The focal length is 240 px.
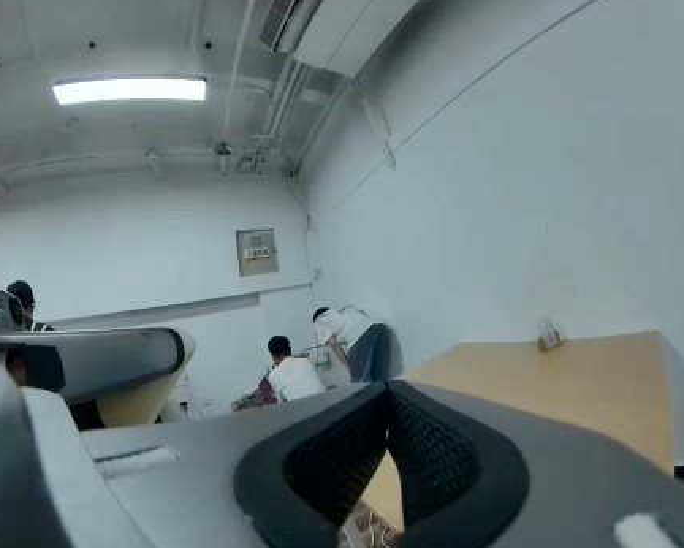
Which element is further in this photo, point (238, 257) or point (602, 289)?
point (238, 257)

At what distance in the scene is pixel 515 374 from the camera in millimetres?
652

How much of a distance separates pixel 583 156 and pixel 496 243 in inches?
21.28

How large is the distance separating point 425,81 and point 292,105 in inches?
50.45

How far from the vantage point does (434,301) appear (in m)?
1.37

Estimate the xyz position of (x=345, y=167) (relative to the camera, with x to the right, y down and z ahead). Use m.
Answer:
(0.012, -0.955, 2.051)

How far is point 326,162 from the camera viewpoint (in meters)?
2.34

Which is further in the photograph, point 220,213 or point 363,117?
point 220,213

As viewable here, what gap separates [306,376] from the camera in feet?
5.68

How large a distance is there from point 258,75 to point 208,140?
903mm

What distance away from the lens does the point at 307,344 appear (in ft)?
8.99

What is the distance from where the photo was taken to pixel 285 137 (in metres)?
2.40

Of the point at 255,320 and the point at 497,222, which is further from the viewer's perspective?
the point at 255,320

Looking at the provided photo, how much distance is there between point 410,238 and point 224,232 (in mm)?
2045

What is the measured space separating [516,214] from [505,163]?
244 millimetres

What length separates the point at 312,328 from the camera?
2.79 metres

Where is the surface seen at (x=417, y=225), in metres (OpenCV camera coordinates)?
(0.460, -0.303, 1.413)

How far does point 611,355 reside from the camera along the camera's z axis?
44.3cm

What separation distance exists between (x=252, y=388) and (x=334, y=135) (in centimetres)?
273.3

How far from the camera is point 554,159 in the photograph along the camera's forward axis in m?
0.66

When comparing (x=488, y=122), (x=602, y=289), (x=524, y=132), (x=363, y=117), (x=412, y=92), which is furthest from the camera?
(x=363, y=117)

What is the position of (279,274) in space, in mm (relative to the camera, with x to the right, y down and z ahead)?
(-704, 10, 2727)

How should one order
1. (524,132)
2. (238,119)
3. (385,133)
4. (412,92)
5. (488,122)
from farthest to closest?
(238,119) > (385,133) > (412,92) > (488,122) > (524,132)
